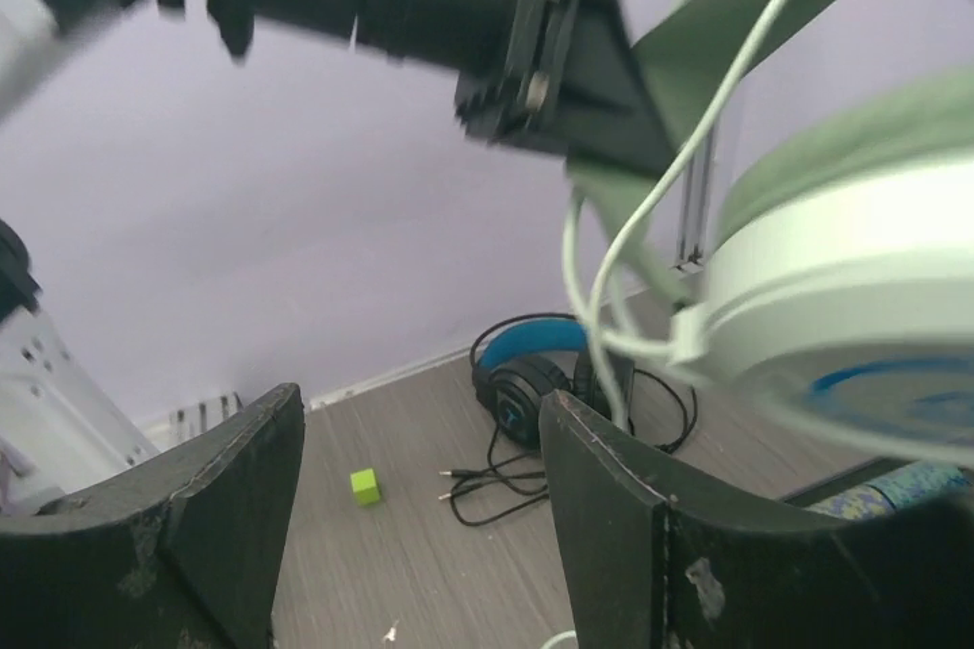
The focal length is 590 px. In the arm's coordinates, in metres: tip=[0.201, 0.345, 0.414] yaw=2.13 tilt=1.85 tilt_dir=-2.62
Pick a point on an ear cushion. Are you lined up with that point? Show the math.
Ear cushion: pixel (942, 115)
Where the gripper would land if it went straight down: below the picture
Gap right in the picture ≈ 0.094 m
Gap up in the picture ≈ -0.018 m (measured in the arm's xy plane; from this camera angle, the point appears above the landing spot)
Picture right, in the arm's axes = (cos(yaw), sin(yaw)) = (cos(2.13), sin(2.13)) = (-0.531, 0.848)
Picture up, in the arm's axes = (-sin(yaw), cos(yaw)) = (-0.848, -0.531)
Move = gap right × picture right + gap up × picture up = 0.094 × (-0.531, 0.848) + (-0.018) × (-0.848, -0.531) = (-0.035, 0.089) m
New position = tip + move = (0.201, 0.345) + (-0.035, 0.089) = (0.166, 0.434) m
Length of the move = √((-0.035)² + 0.089²) = 0.096 m
Lined up (within 0.02 m)? 0.096 ≥ 0.02, so no
